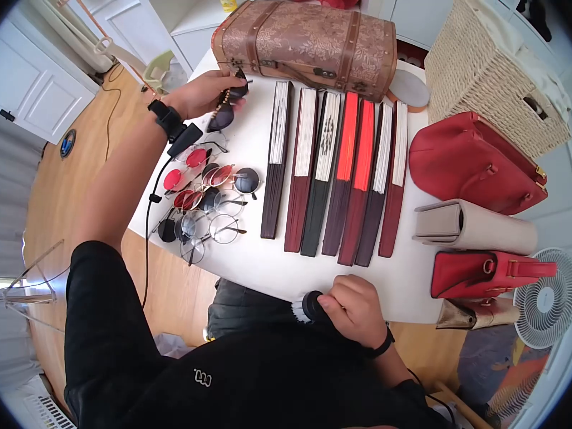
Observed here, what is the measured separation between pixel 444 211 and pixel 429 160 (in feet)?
0.38

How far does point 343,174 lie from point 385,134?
121 millimetres

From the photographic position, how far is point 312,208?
376 millimetres

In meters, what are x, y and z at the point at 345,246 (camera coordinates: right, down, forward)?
(0.103, 0.055, 0.364)

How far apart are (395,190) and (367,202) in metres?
0.06

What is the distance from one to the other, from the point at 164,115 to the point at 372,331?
46.9 cm

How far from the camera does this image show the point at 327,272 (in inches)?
14.27

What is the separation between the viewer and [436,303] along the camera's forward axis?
1.105 feet

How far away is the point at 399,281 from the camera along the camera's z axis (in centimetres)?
34.7

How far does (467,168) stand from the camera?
258 mm

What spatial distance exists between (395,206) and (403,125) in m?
0.17

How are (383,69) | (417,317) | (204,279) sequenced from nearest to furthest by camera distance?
(383,69)
(417,317)
(204,279)

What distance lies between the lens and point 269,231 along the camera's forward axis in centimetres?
37.2

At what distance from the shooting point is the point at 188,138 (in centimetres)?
33.5

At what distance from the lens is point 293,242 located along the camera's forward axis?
14.63 inches

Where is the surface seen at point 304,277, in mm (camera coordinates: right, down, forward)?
(31, 108, 365)

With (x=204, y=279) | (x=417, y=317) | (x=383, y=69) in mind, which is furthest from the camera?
(x=204, y=279)

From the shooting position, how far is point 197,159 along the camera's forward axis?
405mm

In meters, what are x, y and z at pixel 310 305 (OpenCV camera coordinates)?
(0.037, 0.138, 0.310)

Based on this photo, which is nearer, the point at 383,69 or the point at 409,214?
the point at 383,69

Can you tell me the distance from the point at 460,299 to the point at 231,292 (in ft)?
1.72

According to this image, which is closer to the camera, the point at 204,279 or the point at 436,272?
the point at 436,272
